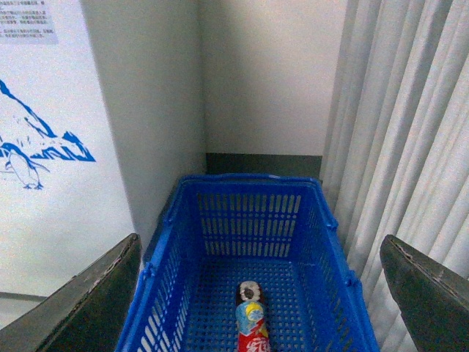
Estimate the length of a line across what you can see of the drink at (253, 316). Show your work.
Actual size ≈ 5.9 cm
Endpoints: (236, 317), (265, 316)
Size in the image = √((265 − 236)² + (317 − 316)²) = 29 px
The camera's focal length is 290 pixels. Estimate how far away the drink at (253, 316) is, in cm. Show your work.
Depth = focal length × actual size ÷ size in the image = 290 × 5.9 ÷ 29 = 59.0 cm
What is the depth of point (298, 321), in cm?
63.7
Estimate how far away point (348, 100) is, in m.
0.69
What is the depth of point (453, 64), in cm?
34.4
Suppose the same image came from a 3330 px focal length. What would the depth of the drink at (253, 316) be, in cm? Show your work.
Depth = focal length × actual size ÷ size in the image = 3330 × 5.9 ÷ 29 = 677.5 cm
